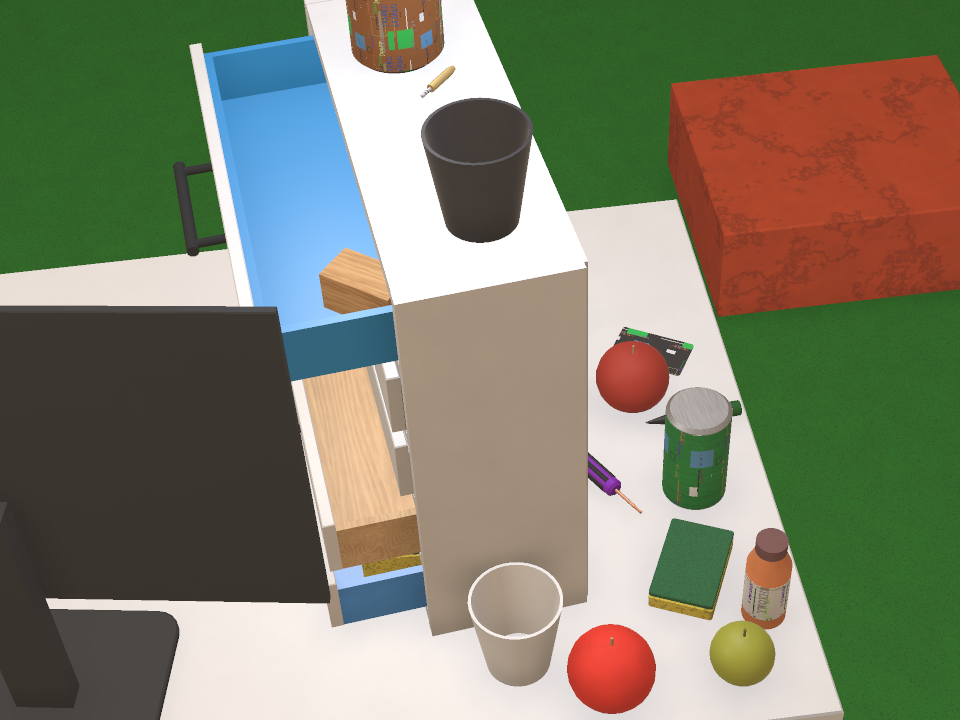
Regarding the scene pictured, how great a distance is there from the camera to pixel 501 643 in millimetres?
1447

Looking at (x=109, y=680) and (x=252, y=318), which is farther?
(x=109, y=680)

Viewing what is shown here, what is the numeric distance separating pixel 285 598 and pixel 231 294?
608 mm

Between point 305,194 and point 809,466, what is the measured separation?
1499 millimetres

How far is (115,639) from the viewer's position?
1560mm

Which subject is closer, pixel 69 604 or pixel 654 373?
pixel 69 604

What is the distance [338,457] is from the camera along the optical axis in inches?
62.65

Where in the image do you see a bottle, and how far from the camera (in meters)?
(767, 580), 1.491 meters

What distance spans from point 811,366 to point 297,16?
5.340ft

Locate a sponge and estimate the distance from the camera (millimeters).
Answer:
(691, 569), 1570 millimeters

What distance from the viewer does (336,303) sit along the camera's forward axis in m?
1.360

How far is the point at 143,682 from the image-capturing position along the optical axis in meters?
1.523

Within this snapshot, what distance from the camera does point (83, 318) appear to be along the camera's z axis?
118.1 cm

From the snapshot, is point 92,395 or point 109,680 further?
point 109,680

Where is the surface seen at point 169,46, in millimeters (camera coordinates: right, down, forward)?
(-734, -742, 3779)

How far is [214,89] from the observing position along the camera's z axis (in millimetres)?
1523

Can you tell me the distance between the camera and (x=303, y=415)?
60.86 inches

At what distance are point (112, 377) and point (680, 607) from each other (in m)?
0.622

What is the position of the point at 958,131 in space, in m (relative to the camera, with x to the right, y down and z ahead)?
(0.917, -0.438, 3.062)
